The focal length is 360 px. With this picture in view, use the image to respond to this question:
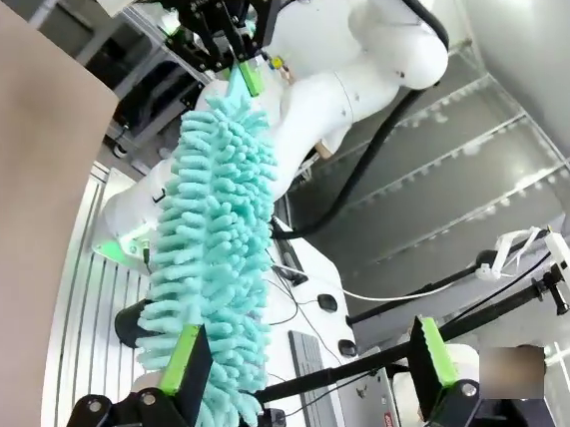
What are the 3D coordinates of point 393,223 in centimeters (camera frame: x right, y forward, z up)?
(85.8, 276.3, -7.8)

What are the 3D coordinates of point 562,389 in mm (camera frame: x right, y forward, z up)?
(1730, 1554, -1059)

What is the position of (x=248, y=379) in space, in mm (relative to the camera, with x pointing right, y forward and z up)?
(-24, 217, -108)

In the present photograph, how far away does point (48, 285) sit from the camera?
39.7 centimetres

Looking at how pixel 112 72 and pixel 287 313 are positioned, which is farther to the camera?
pixel 112 72

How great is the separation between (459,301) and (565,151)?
141.5cm

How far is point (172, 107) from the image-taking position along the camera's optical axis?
1658mm

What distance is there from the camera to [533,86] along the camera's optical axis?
7.247ft

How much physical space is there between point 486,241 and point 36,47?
2.625 metres

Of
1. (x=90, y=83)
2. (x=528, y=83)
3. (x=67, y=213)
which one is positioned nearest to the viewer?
(x=67, y=213)

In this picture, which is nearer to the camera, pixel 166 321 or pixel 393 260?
pixel 166 321

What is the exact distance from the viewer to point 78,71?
61.8 cm

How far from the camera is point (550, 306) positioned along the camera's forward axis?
1884mm

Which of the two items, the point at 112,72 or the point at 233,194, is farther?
the point at 112,72

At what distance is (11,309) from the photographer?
33.3cm

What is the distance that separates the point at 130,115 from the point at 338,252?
6.351 ft

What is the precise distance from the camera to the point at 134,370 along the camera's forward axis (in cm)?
58.8

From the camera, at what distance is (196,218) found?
0.236m

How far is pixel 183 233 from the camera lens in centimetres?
22.7

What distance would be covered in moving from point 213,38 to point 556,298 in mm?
451

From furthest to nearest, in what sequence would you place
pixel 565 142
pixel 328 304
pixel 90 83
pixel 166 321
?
pixel 565 142, pixel 328 304, pixel 90 83, pixel 166 321

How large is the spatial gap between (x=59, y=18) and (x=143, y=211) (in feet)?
6.867

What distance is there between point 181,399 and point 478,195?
2.781 m
